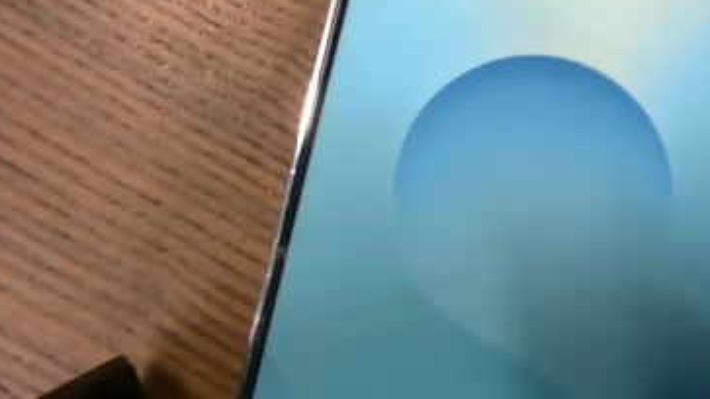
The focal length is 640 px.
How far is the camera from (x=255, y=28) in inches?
4.14

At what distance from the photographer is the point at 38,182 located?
0.110 m

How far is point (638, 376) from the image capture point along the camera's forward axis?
9.4 centimetres

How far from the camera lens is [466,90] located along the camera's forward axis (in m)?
0.097

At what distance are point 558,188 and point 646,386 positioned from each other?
0.034 m

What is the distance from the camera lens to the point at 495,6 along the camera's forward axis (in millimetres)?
97

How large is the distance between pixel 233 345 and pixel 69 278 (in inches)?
1.12

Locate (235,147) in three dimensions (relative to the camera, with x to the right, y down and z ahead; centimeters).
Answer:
(-1.9, -0.8, 10.6)

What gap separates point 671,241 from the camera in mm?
93

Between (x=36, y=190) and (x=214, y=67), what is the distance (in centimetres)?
3.5

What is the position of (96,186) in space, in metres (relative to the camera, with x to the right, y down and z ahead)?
(-0.041, -0.002, 0.109)

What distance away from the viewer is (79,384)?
0.296 feet

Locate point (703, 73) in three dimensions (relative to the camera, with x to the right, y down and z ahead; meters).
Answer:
(0.055, -0.020, 0.092)

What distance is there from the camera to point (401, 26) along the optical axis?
0.327ft

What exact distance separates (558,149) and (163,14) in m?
0.067

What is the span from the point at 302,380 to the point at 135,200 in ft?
0.129

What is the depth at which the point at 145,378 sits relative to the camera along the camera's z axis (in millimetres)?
108
